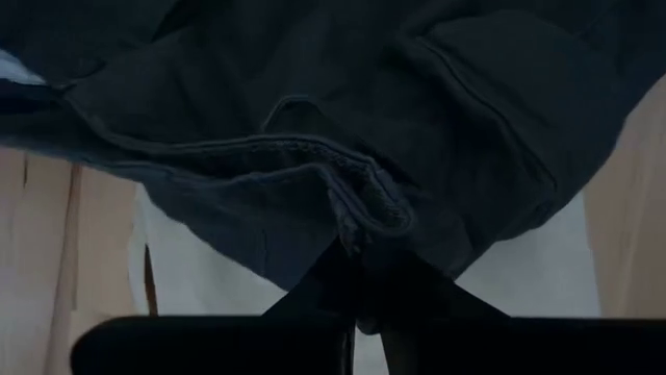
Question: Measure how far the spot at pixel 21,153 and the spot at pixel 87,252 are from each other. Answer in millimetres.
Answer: 95 mm

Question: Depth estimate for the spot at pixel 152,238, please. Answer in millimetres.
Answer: 259 mm

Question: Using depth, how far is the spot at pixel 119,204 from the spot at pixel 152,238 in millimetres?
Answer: 40 mm

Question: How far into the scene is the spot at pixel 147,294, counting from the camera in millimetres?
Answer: 267 mm

